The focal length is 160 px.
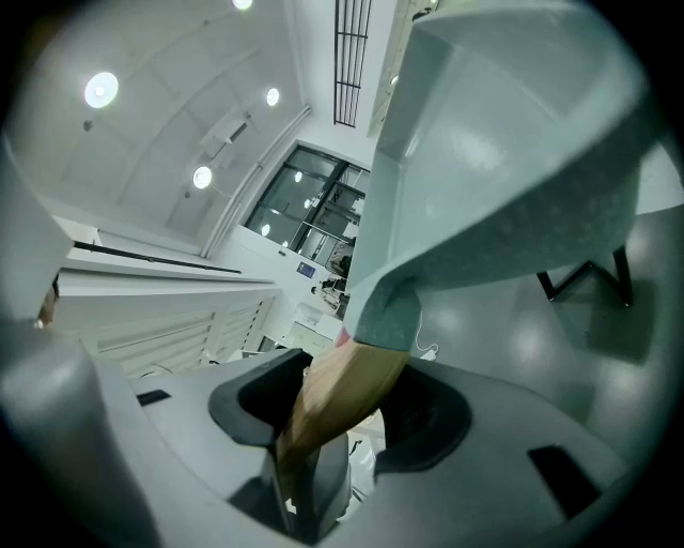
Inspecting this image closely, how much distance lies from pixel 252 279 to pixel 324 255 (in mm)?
2311

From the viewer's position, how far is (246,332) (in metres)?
4.068

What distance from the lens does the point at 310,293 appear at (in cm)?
459.5

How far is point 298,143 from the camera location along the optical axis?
5.056 metres

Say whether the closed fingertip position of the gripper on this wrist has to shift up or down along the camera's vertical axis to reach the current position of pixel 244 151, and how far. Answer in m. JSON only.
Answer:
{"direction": "up", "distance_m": 3.978}

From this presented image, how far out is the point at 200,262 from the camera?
3639 mm

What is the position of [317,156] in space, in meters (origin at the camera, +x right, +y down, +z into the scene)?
(-0.899, -4.342, 5.256)

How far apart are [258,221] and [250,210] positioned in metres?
0.458

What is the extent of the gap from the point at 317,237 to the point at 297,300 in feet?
6.768

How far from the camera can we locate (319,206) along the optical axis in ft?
16.757

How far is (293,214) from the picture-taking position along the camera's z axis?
509.3 cm

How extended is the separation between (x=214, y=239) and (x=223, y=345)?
3237mm

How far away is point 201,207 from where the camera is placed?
142.70 inches

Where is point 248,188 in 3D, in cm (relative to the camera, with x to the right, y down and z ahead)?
(-309.9, -278.9, 457.6)

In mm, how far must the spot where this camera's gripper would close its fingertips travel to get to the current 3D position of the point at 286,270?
4787

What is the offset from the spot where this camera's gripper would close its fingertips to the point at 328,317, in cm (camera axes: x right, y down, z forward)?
(-33.6, 108.2, 394.5)

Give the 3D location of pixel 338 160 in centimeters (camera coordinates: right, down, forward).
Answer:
(-13.8, -413.4, 521.8)

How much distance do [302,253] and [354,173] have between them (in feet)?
11.121

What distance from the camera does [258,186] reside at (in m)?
4.625

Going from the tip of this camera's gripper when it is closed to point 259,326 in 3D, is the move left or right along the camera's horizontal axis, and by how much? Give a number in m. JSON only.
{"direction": "left", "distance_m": 2.421}

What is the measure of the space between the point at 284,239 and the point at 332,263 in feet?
5.928

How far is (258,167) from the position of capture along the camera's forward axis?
4389mm
